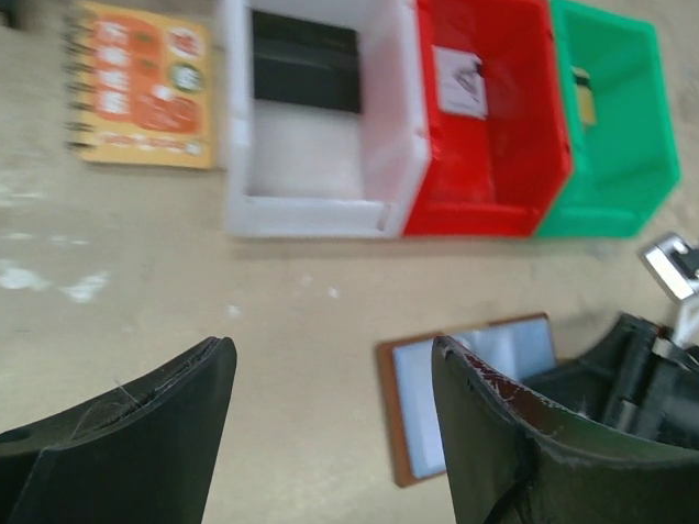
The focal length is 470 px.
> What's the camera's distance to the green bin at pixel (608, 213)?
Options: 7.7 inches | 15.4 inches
15.4 inches
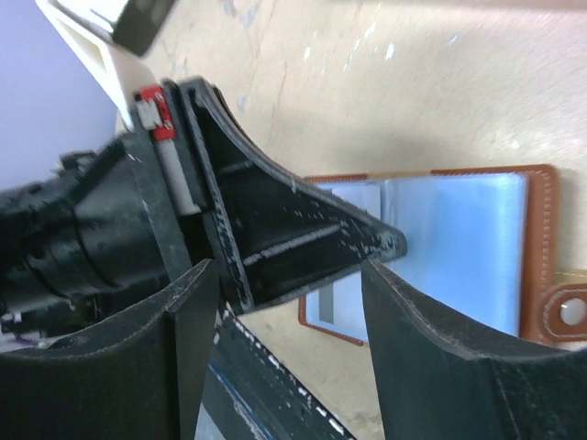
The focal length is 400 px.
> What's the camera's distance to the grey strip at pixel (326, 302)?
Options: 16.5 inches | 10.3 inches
10.3 inches
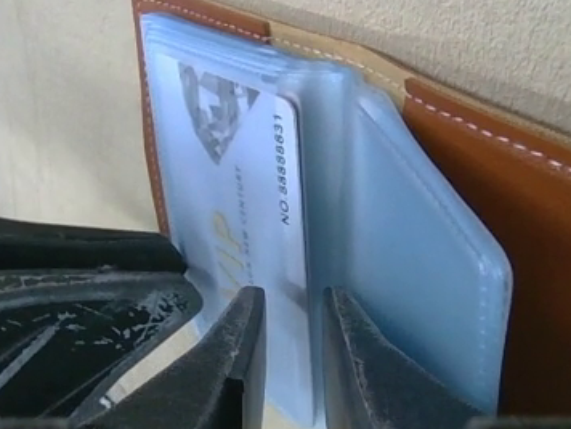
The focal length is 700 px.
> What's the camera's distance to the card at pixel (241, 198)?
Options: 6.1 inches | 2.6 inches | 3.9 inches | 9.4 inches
6.1 inches
